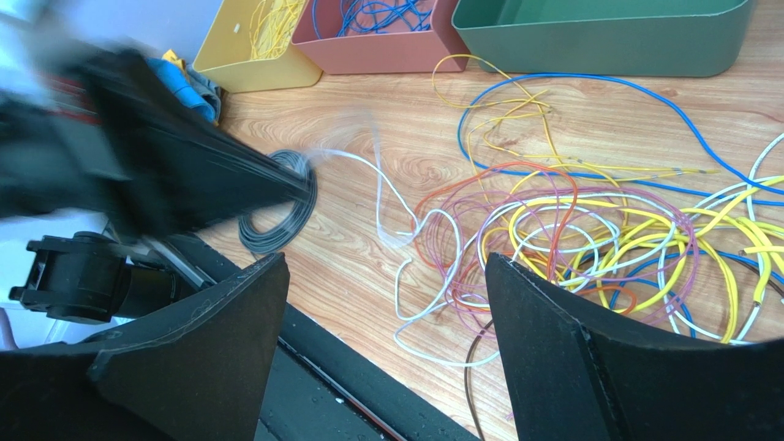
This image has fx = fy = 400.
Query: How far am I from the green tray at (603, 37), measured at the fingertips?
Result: 21.8 cm from the fingertips.
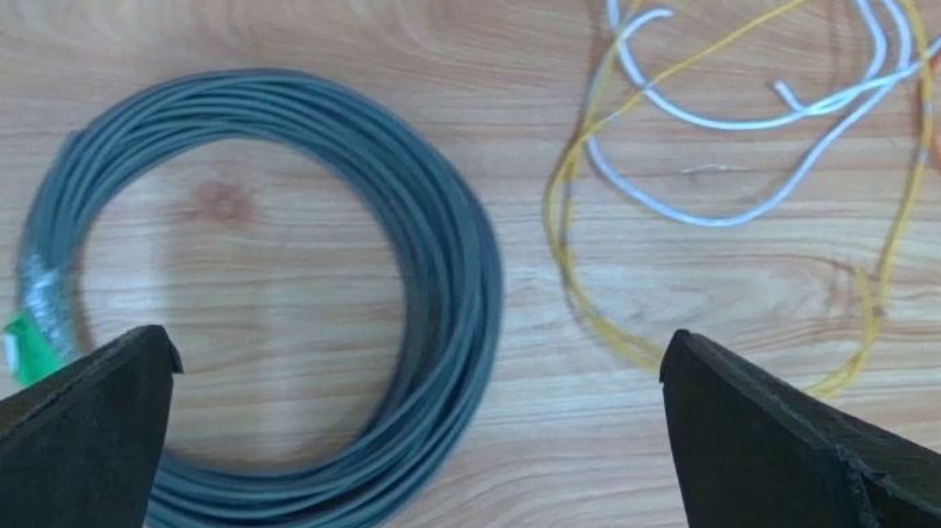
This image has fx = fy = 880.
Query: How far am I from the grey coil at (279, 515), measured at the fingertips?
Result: 9.9 cm from the fingertips.
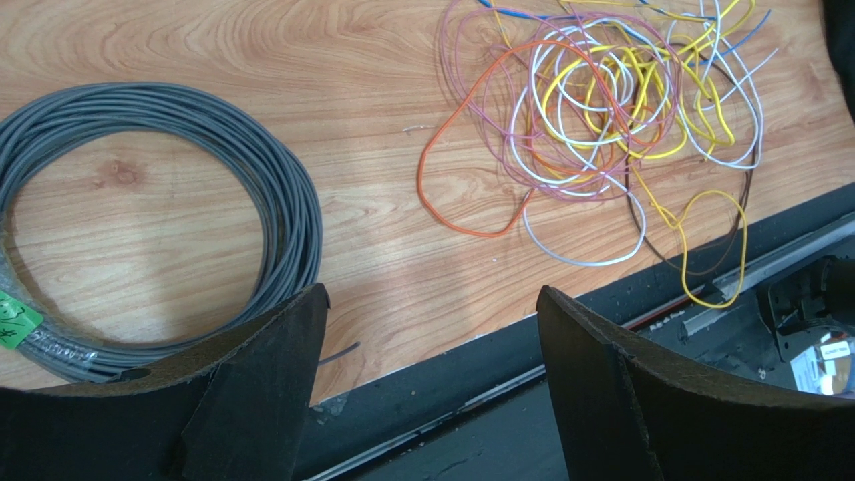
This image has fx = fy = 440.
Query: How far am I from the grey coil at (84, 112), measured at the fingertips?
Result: 14.5 cm from the fingertips.
